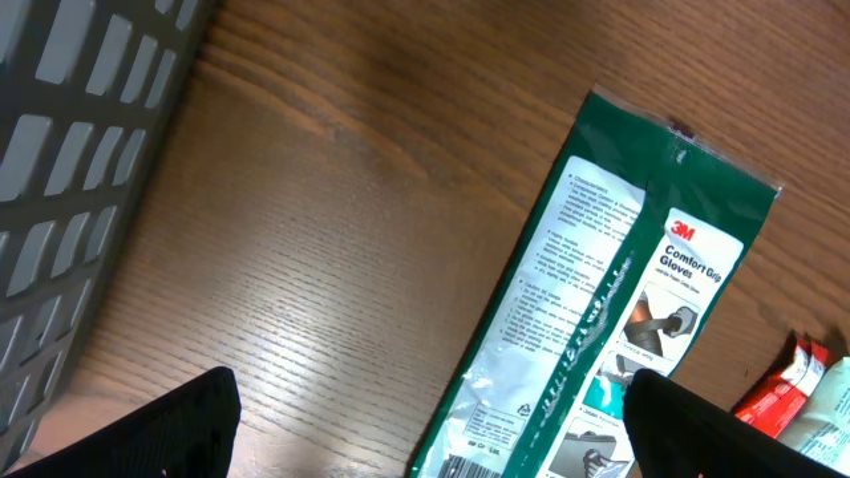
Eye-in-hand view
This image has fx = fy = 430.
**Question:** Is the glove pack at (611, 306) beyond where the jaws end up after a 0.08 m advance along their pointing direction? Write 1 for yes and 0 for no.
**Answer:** 1

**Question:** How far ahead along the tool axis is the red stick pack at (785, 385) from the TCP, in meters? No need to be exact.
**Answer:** Roughly 0.14 m ahead of the tips.

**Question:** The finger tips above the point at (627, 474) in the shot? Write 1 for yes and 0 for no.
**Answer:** 1.

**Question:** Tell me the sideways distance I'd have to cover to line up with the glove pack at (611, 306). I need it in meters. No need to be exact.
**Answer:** 0.11 m to the right or so.

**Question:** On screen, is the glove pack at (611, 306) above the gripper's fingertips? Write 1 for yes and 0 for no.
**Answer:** 1.

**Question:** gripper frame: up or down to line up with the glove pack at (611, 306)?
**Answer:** In the gripper's frame, the vertical direction toward the glove pack at (611, 306) is down.

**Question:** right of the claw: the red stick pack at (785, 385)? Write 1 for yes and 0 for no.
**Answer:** 1

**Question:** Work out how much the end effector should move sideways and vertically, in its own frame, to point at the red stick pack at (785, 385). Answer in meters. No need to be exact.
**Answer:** The gripper should go 0.24 m to the right and 0.14 m down.

